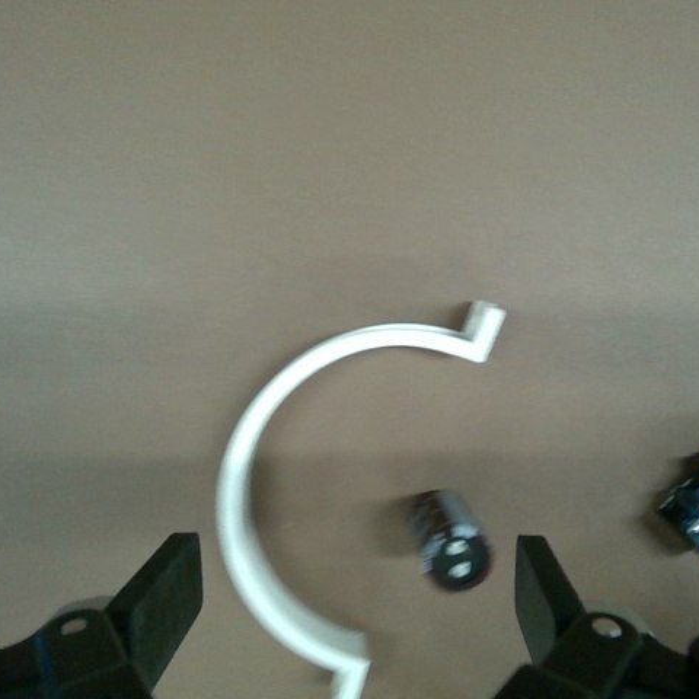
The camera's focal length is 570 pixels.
### What is the projected distance from the fingertips to the capacitor at pixel (452, 539) along the approach direction (centimetres)? A rough figure will do.
6

### Does the capacitor at pixel (452, 539) lie left or right of the jaws?
right

